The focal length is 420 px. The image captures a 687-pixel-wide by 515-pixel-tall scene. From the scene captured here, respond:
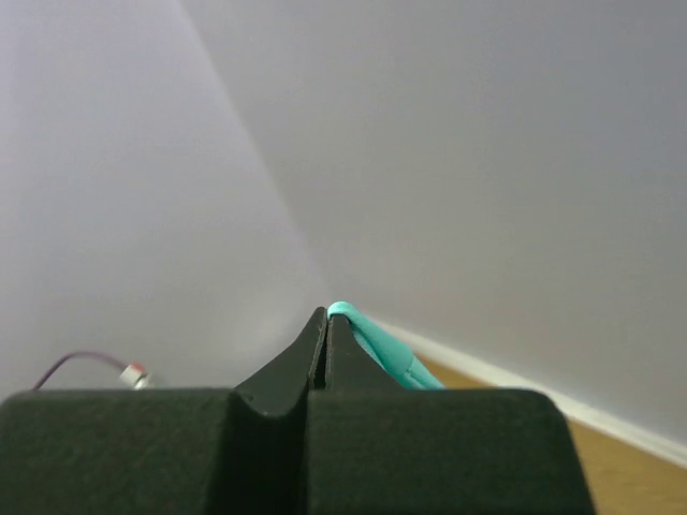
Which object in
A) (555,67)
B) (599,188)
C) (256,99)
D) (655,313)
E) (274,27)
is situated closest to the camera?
(555,67)

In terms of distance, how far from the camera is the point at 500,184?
21.34 inches

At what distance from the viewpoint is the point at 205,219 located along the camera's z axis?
0.878m

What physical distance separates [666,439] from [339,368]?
72.8 cm

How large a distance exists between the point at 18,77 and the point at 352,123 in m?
0.511

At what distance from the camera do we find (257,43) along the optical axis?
2.275 feet

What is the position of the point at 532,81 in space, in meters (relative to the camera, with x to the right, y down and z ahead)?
(0.196, -0.187, 0.438)

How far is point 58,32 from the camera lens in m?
0.652

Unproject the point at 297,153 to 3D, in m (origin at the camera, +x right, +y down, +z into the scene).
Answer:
(-0.093, -0.203, 0.810)

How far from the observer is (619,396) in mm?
613

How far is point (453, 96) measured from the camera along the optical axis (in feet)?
1.677

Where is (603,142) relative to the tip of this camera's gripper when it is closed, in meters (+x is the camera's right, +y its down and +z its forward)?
(0.269, -0.140, 0.278)

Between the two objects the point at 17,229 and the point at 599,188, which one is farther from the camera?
the point at 17,229

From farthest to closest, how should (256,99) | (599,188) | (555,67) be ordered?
(256,99) > (599,188) > (555,67)

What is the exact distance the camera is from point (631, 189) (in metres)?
0.435

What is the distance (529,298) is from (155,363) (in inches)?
28.41

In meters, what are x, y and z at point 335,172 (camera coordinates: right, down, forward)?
(-0.020, -0.159, 0.765)

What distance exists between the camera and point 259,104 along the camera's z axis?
0.797m

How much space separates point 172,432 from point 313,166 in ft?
2.595

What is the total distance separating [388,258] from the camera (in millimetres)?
812

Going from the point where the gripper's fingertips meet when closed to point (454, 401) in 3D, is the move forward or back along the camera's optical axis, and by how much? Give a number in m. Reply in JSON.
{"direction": "back", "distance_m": 0.115}

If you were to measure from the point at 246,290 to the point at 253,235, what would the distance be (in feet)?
0.421

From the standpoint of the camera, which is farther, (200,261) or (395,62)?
(200,261)

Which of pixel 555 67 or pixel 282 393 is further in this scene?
pixel 555 67

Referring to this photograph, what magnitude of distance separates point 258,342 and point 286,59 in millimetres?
641

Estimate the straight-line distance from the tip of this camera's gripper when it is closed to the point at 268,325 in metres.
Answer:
0.918

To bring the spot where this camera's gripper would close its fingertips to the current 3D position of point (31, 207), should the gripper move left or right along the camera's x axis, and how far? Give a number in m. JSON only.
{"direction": "left", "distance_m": 0.502}
